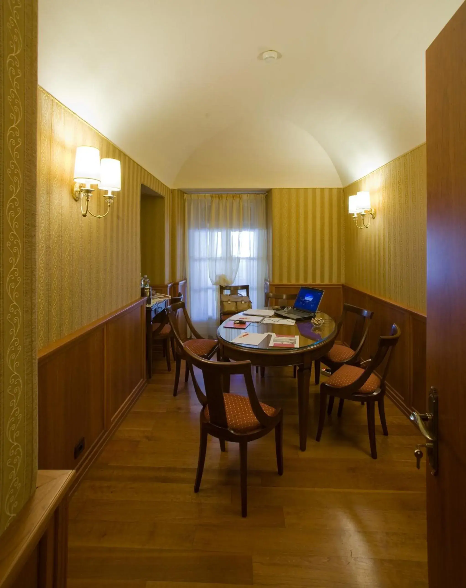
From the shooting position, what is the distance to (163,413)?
2.94 metres

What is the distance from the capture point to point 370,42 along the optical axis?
2221mm

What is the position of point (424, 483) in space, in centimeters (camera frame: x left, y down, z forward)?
(-123, 122, 201)

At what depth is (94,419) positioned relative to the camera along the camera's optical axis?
2.30m

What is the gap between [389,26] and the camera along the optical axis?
2025 millimetres

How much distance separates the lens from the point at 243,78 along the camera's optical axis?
9.49 ft

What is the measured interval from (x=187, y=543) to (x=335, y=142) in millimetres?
4415

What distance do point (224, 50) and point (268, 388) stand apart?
3.13m

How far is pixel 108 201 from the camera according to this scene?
241cm

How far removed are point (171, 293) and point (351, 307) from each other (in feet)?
8.91

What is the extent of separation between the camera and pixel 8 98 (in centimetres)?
67

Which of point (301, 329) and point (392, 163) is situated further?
point (392, 163)

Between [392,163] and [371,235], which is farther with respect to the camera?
[371,235]

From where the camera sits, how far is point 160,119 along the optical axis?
10.3 feet

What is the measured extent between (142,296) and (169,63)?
7.38 feet

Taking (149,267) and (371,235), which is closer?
(371,235)

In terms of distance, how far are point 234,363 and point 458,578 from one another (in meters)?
1.03

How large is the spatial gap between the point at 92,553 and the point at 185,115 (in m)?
3.72

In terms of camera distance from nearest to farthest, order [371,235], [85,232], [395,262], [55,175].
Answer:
[55,175]
[85,232]
[395,262]
[371,235]

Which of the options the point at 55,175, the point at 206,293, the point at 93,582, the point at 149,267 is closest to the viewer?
the point at 93,582

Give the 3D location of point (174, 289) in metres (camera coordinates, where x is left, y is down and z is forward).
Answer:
(0.92, -0.07, 4.90)

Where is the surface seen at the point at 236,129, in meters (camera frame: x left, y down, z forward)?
(-0.04, -2.37, 4.51)

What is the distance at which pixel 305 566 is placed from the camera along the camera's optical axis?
4.84 feet
